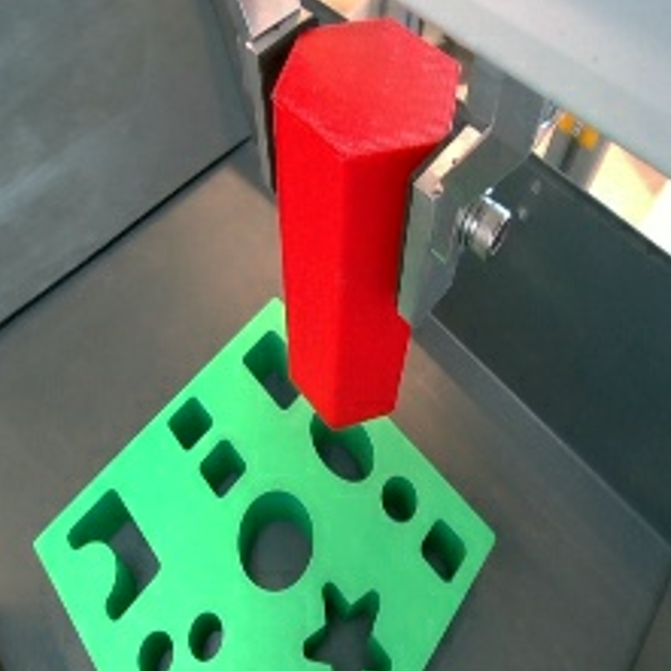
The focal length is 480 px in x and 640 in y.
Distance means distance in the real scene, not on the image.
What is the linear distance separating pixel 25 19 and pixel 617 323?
53.6cm

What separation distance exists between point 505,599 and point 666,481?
14.2 cm

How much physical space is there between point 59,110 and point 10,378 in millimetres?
198

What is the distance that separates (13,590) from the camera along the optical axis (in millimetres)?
346

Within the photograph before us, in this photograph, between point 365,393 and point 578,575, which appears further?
point 578,575

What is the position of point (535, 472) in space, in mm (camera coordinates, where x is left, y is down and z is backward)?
(-173, 89, -415)

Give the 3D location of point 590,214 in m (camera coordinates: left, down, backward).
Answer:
(-0.176, -0.063, -0.330)

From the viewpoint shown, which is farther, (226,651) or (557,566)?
(557,566)

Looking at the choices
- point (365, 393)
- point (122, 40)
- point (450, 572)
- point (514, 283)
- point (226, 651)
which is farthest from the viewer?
point (122, 40)

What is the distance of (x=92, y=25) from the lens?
0.454 metres

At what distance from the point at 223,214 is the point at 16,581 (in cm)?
32.1

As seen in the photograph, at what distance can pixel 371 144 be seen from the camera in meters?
0.116

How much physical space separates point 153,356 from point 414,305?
1.187 feet

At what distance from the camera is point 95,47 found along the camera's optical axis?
18.09 inches

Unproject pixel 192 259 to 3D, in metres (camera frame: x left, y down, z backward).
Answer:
(0.151, -0.060, -0.495)

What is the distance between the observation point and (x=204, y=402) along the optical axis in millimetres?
367

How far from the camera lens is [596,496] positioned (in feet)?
1.335

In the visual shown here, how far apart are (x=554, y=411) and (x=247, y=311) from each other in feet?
0.959

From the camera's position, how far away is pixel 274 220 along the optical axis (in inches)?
20.73

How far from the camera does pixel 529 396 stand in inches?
17.06

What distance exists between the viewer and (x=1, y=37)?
16.09 inches

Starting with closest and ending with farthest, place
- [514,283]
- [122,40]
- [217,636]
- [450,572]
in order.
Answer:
[217,636], [450,572], [514,283], [122,40]

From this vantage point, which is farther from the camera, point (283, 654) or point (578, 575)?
point (578, 575)
